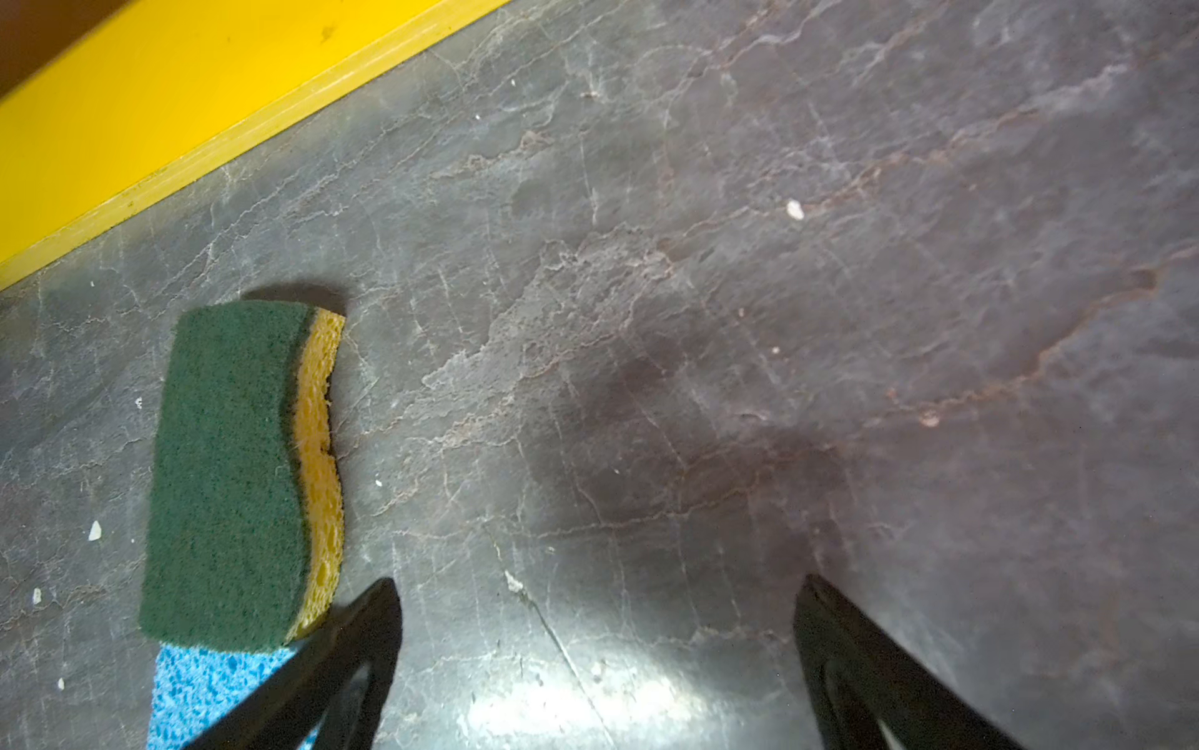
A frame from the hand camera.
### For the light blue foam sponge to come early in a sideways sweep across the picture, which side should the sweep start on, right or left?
Left

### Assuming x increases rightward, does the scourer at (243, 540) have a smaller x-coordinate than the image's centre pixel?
Yes

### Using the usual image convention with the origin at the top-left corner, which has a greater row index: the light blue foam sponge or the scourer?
The light blue foam sponge

